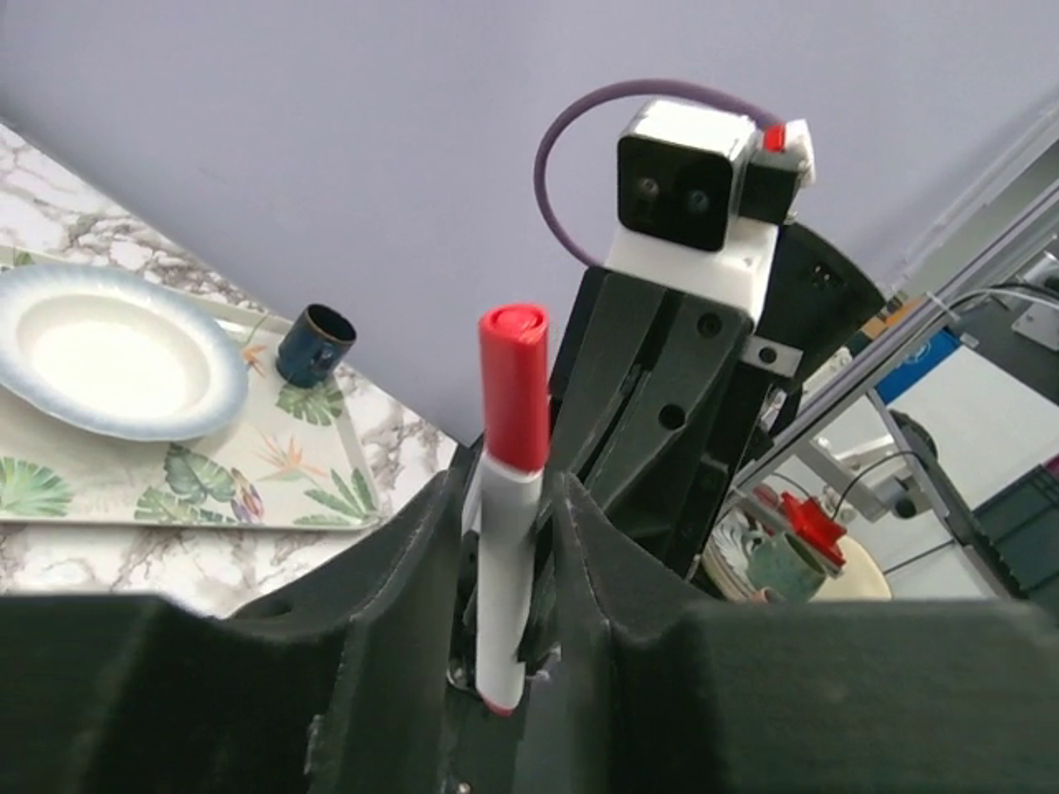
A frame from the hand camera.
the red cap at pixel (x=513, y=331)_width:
0.011 m
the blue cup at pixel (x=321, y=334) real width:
0.061 m
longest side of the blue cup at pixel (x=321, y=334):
0.095 m
